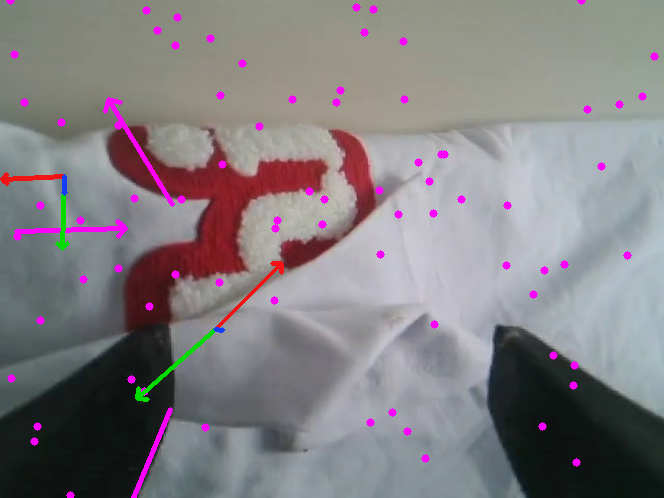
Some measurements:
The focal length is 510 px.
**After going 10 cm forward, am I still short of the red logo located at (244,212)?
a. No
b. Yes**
a. No

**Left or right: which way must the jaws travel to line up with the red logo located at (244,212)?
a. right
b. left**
b. left

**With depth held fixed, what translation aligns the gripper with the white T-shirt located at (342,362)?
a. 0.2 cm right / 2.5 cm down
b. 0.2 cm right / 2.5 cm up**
a. 0.2 cm right / 2.5 cm down

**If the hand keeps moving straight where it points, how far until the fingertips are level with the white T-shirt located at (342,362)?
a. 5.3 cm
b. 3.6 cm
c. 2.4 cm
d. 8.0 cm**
b. 3.6 cm

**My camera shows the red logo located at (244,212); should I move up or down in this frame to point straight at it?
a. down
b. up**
b. up

